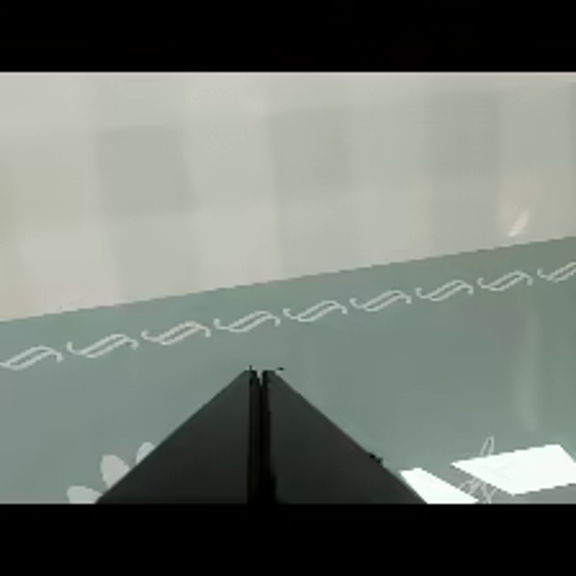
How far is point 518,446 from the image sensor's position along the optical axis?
0.354m

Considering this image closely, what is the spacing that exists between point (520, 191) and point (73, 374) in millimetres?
243

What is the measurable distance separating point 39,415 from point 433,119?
238 mm

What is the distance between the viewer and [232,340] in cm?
30.6

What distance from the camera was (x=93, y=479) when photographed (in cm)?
30.6

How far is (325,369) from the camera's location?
1.047 feet

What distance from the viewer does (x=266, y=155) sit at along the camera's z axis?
0.290 m

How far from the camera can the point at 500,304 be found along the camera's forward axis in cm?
33.3

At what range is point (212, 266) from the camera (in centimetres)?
29.5

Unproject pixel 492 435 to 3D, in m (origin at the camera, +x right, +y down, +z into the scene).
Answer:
(0.127, 0.078, 0.349)

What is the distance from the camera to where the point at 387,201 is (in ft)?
1.006

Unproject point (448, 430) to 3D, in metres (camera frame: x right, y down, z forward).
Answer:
(0.100, 0.074, 0.342)

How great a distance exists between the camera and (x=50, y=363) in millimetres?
290

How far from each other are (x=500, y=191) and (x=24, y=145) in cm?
23.1

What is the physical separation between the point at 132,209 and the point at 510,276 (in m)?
0.200

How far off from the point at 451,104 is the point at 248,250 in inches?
4.86

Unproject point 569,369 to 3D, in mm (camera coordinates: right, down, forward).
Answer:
(171, 40, 351)

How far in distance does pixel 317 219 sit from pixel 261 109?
0.058 metres
